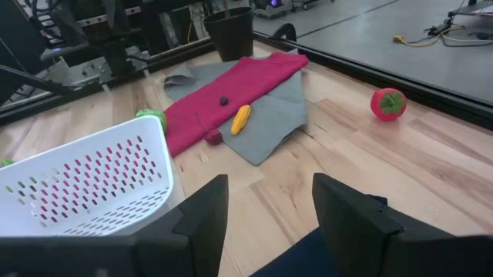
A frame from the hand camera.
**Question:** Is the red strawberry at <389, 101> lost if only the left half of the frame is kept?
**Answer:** yes

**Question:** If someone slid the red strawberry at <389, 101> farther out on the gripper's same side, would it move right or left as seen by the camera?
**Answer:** right

